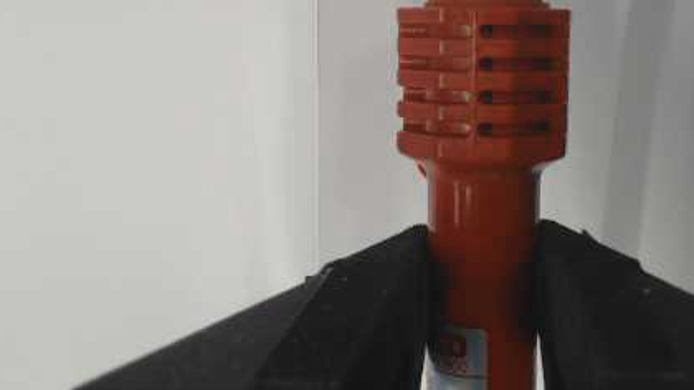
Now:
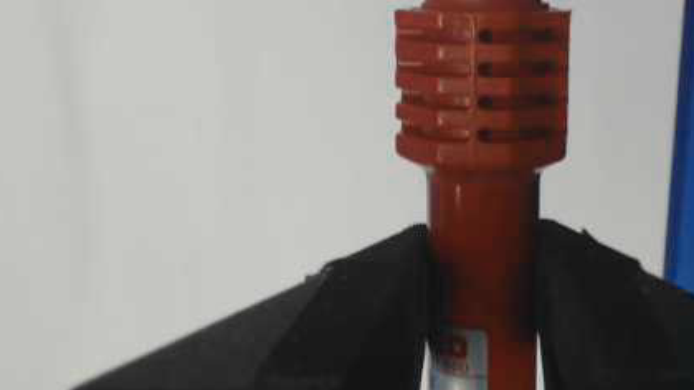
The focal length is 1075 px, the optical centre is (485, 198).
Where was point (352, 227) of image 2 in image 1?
out of view
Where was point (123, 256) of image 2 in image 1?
out of view
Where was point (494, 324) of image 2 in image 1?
moved
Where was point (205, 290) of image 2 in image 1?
out of view
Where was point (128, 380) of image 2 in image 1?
on the gripper
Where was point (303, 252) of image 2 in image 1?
out of view
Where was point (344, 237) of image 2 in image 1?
out of view
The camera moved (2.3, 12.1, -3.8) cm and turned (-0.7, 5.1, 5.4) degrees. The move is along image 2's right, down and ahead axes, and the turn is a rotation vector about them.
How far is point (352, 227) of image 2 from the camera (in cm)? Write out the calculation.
Match in image 1: out of view, so can't triangulate
Depth ≈ 33.9 cm
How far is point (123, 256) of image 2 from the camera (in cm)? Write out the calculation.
Match in image 1: out of view, so can't triangulate
Depth ≈ 32.5 cm
